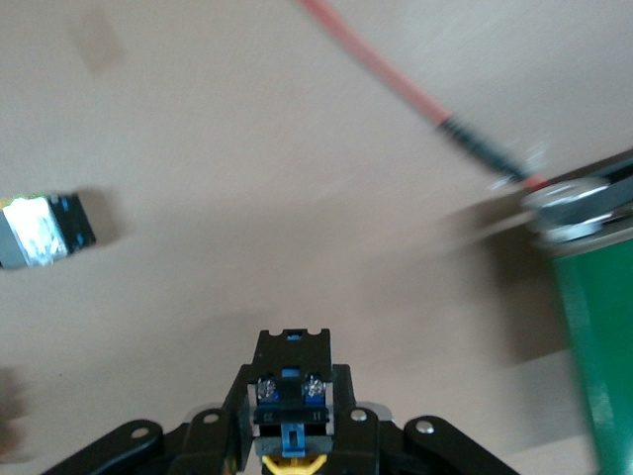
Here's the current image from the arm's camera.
From this vantage point, how far off is the point at x=60, y=316?
=> 253 mm
distance from camera to the point at x=111, y=452?
=> 99 mm
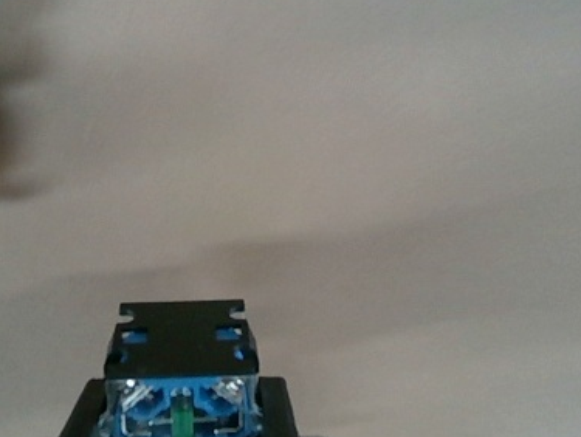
From this vantage point, how far off is the point at x=454, y=79?
=> 184 mm
distance from camera to the green button near x=185, y=402?
=> 133 mm
